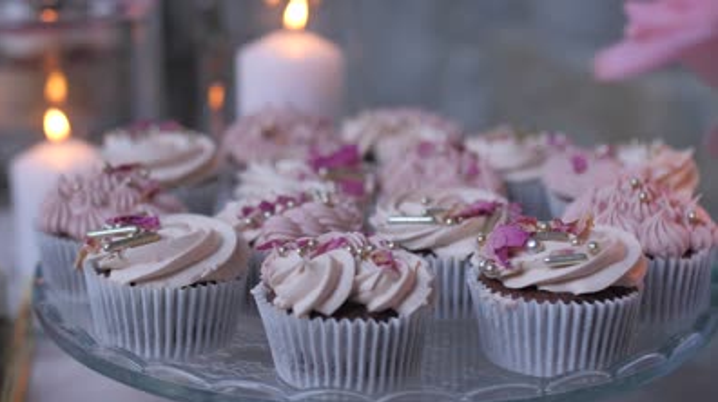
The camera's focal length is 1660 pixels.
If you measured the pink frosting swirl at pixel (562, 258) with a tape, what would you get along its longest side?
6.9 cm

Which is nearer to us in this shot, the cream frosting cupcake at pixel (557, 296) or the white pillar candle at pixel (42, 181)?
the cream frosting cupcake

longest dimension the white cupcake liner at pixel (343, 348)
6.3 cm

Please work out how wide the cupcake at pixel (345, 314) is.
7.1 cm

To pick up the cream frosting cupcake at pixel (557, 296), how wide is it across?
7.0 cm

